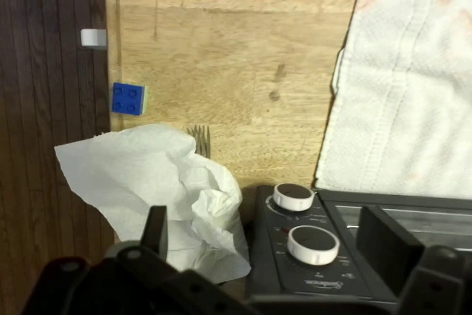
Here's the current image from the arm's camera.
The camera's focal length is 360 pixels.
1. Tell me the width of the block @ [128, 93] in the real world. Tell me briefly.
About 35 mm across.
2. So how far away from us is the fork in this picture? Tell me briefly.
About 444 mm from the camera.
